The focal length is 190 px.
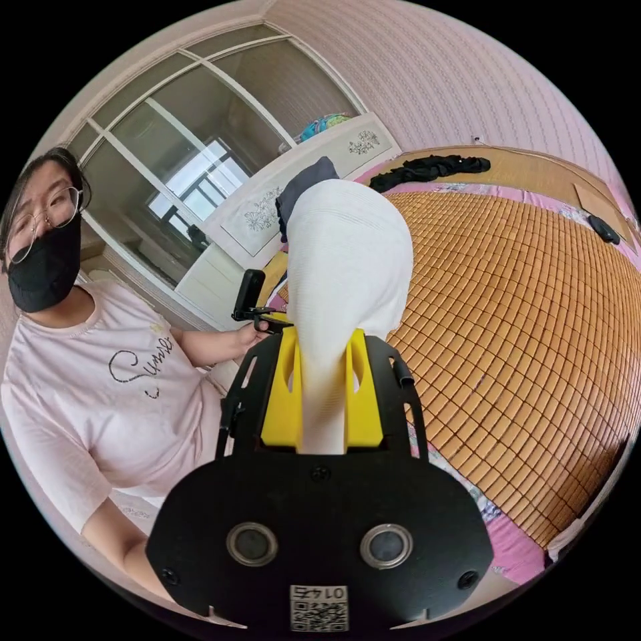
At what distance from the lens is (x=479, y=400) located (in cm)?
24.9

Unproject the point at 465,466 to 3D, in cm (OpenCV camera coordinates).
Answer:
(23.9, 23.1, 20.2)

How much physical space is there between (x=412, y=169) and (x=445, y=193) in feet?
1.261

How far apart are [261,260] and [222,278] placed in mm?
374

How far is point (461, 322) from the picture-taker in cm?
34.6

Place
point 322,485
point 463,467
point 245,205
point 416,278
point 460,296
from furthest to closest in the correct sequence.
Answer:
1. point 245,205
2. point 416,278
3. point 460,296
4. point 463,467
5. point 322,485

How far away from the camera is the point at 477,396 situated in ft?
0.838

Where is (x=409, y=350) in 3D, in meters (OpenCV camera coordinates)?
(0.196, 0.051, 0.391)

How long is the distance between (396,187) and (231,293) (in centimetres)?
143.7

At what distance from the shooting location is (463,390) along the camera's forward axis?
27.7cm

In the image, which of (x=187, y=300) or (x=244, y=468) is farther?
(x=187, y=300)

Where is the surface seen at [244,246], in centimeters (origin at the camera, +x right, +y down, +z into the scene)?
(-55.4, -57.4, 119.9)

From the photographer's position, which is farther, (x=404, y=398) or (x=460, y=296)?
(x=460, y=296)

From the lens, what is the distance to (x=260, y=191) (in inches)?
42.43

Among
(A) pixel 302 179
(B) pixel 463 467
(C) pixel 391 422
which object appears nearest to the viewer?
(C) pixel 391 422

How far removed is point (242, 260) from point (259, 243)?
174 millimetres

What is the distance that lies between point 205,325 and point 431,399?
1.707 meters

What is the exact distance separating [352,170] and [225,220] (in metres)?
1.104

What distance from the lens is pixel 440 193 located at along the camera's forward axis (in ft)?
2.069

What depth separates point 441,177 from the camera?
696 millimetres

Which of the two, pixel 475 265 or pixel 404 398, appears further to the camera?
pixel 475 265

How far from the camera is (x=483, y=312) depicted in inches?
12.63

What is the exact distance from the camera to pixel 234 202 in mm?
1043
